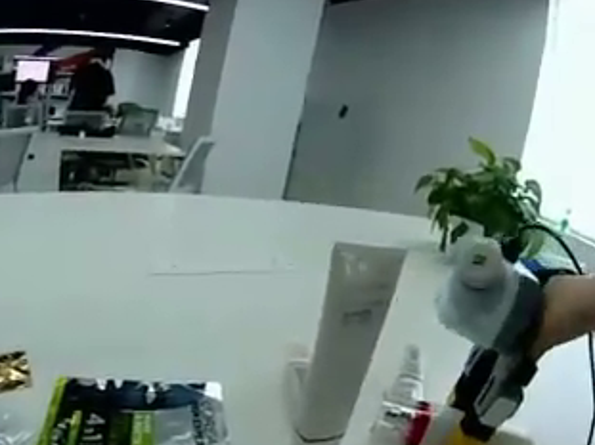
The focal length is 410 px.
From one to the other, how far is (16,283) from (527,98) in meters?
2.922

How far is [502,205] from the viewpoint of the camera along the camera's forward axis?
990 millimetres

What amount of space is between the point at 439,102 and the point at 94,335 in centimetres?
313.4

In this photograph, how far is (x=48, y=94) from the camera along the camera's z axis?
4091 mm

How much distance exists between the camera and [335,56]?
4.035 metres

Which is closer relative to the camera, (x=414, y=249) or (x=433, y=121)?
(x=414, y=249)

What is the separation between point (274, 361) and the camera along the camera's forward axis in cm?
43.3

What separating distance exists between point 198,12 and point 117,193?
5323mm

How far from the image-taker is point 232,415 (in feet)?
1.087

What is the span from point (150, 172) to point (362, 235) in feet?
9.209

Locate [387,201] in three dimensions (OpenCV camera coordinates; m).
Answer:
(0.754, -0.191, 3.370)

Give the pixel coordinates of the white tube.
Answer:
(343, 346)

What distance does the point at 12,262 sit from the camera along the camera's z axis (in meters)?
0.528

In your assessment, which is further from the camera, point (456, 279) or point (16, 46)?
point (16, 46)

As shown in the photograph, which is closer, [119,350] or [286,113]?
[119,350]

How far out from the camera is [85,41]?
5616mm

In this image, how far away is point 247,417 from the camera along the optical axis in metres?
0.333

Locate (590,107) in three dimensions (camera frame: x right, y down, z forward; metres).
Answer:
(1.849, -0.833, 2.028)
